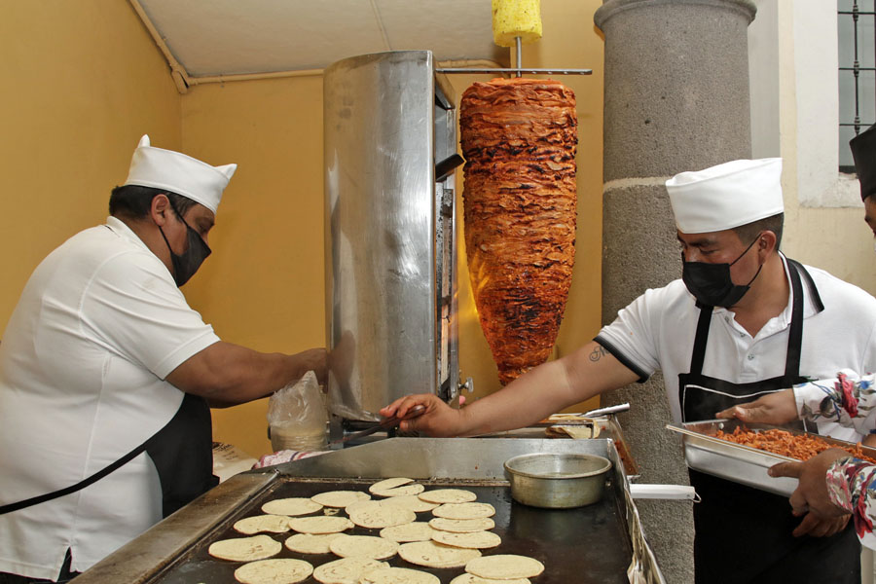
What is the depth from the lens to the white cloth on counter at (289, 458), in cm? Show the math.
Edges: (253, 468), (327, 450)
True span across the line of sight ~ 23.7 cm
Apparent span = sqrt((327 - 253)**2 + (468 - 450)**2) = 76 px
Focal length ~ 710 px
Distance from the camera = focal length * true span / apparent span = 710 * 23.7 / 76 = 221.4 cm
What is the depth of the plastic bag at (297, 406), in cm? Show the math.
Edges: (309, 371), (308, 452)
True span across the line of sight ~ 28.0 cm
Apparent span = sqrt((309 - 308)**2 + (452 - 371)**2) = 81 px
Distance from the camera = focal length * true span / apparent span = 710 * 28.0 / 81 = 245.4 cm
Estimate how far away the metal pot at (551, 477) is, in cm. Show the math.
Edges: (503, 466), (611, 468)
True span across the line of sight ~ 27.6 cm
Apparent span = sqrt((611 - 503)**2 + (468 - 466)**2) = 108 px
Distance from the camera = focal length * true span / apparent span = 710 * 27.6 / 108 = 181.4 cm
